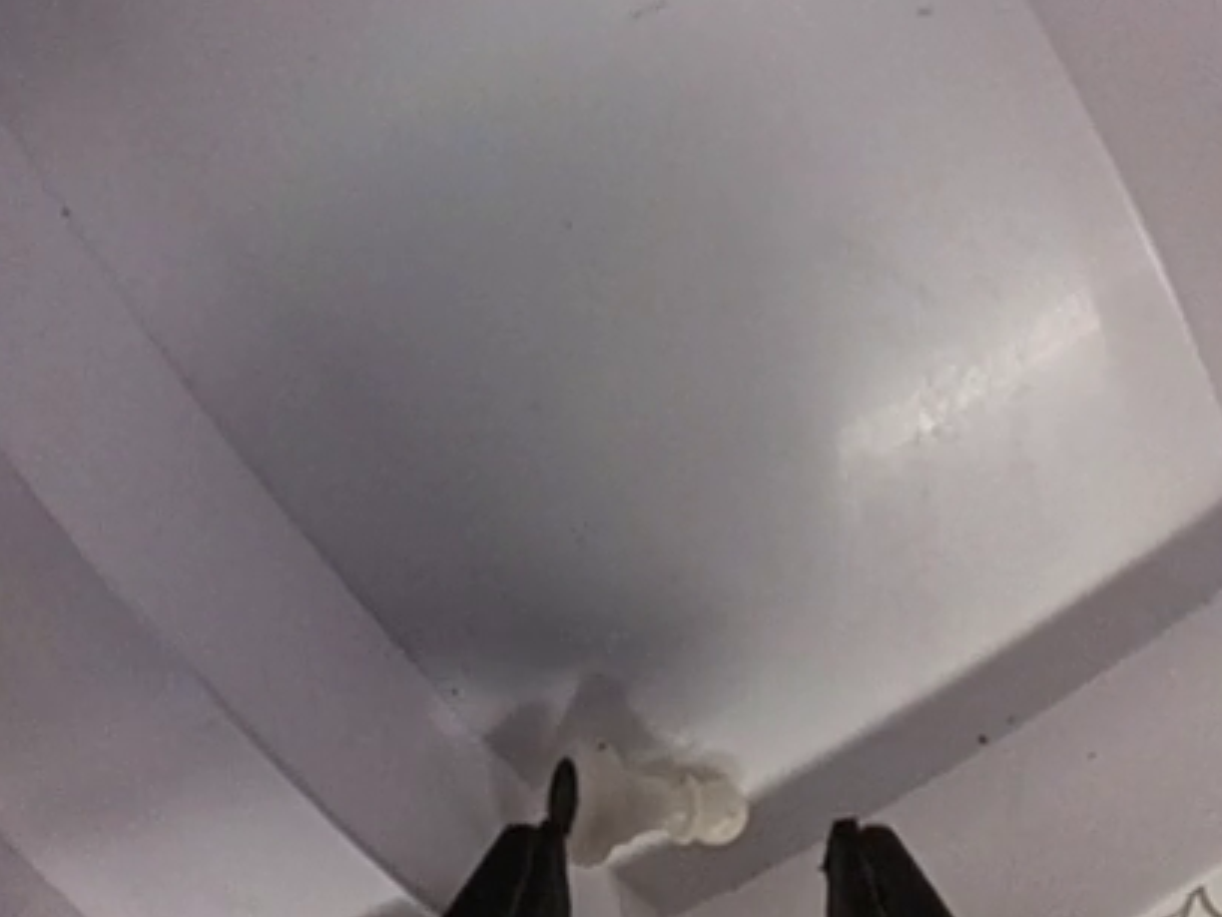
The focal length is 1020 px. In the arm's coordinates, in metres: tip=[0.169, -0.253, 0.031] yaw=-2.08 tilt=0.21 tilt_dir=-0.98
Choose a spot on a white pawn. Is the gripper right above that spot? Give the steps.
White pawn: pixel (681, 801)
Going straight down, the gripper lands at: (677, 718)
Offset right in the image: about -0.001 m
Offset up in the image: about -0.009 m
Image right, in the arm's axes = (cos(yaw), sin(yaw)) = (cos(-2.08), sin(-2.08)) = (-0.487, -0.873)
Image up, in the arm's axes = (-sin(yaw), cos(yaw)) = (0.873, -0.487)
Move = offset right * image right + offset up * image up = -0.001 * (-0.487, -0.873) + (-0.009) * (0.873, -0.487) = (-0.007, 0.005) m
New position = tip + move = (0.169, -0.253) + (-0.007, 0.005) = (0.162, -0.248) m
Distance to move = sqrt((-0.007)^2 + 0.005^2) = 0.009 m
Lined up (within 0.02 m)? 0.009 < 0.02, so yes
